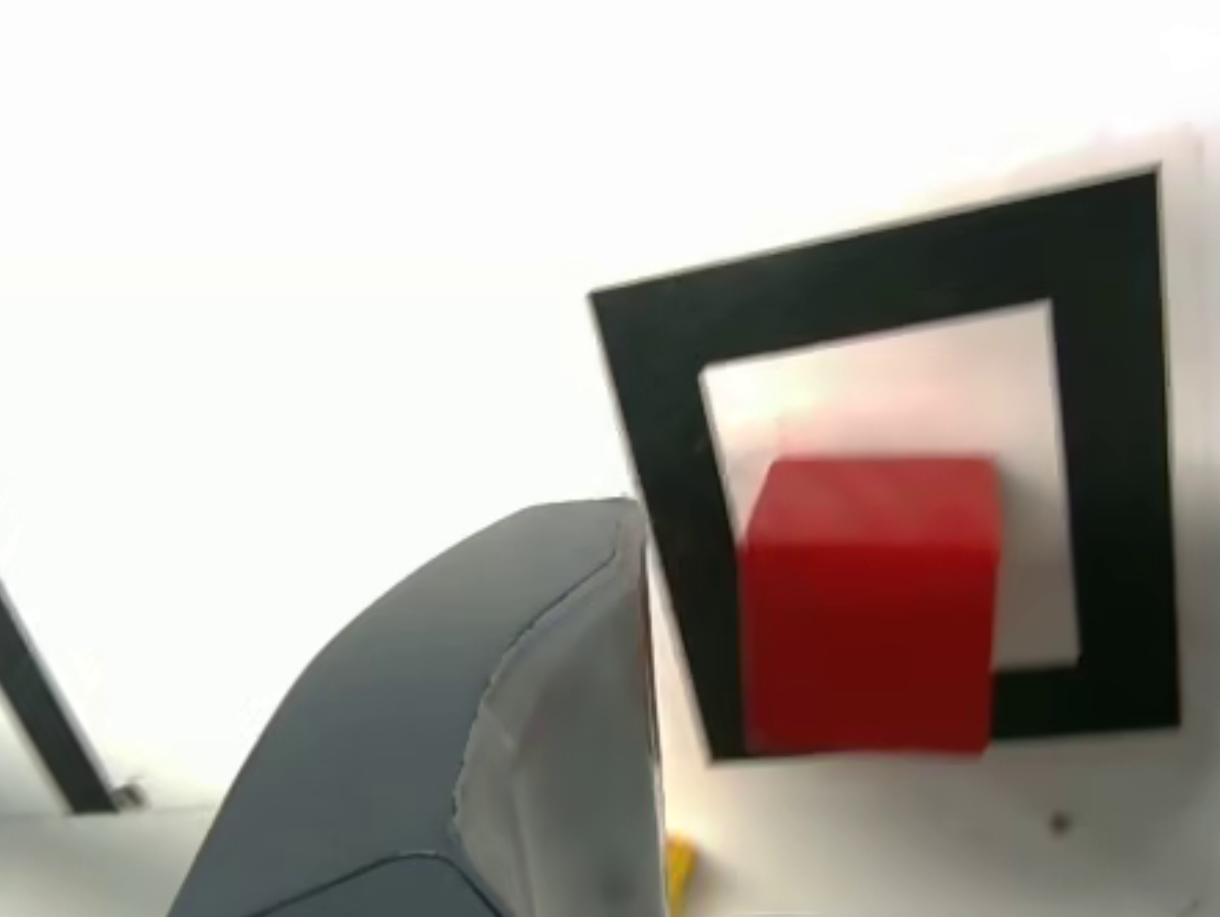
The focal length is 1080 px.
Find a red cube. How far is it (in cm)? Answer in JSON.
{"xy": [868, 553], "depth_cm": 16.8}
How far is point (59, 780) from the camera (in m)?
0.298
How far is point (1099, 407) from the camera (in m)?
0.188
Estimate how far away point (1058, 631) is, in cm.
20.8
